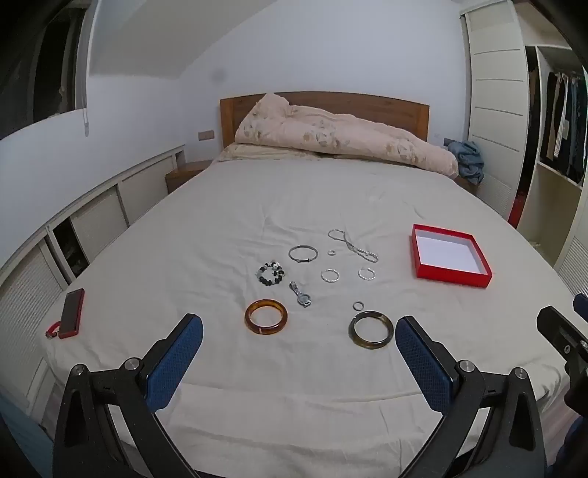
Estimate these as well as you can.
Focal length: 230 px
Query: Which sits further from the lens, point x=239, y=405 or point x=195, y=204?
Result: point x=195, y=204
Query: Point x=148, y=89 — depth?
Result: 111.6 centimeters
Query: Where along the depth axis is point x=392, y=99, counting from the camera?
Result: 147.7 centimeters
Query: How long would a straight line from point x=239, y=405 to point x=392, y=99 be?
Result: 211.5 centimeters
